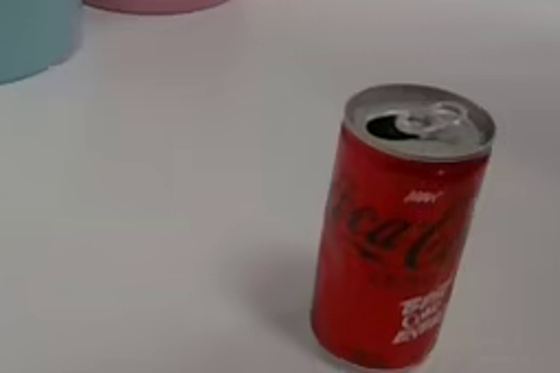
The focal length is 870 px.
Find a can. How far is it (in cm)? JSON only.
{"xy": [405, 187], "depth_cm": 28.9}
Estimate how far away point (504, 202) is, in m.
0.44
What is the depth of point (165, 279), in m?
0.39
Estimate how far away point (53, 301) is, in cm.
37.5
